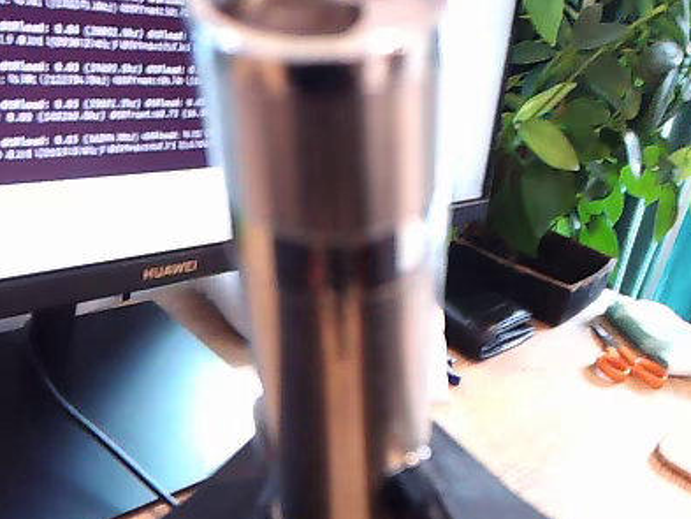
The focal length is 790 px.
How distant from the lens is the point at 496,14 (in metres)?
0.53

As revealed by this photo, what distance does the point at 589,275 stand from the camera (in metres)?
0.77

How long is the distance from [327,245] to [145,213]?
1.065ft

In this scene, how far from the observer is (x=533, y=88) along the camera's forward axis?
65.2 cm

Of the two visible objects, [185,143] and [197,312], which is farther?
[197,312]

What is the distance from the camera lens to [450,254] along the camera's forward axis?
72.8cm

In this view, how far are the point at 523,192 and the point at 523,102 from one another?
7.3cm

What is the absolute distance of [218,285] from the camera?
1.911 ft

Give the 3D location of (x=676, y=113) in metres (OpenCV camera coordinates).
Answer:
(0.287, -0.127, 0.699)

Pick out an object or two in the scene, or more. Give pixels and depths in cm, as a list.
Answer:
- metallic laser pointer [326, 255]: 6.6 cm

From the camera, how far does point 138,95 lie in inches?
13.88

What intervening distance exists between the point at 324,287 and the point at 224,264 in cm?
35.8

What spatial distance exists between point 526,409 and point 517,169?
7.37 inches

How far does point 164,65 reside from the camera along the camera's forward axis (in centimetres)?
35.7

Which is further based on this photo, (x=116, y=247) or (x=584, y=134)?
(x=584, y=134)

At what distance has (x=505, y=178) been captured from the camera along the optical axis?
0.64 meters

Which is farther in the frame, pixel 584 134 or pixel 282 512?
pixel 584 134

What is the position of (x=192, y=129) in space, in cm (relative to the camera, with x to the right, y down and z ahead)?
(-7.3, -6.3, 37.9)
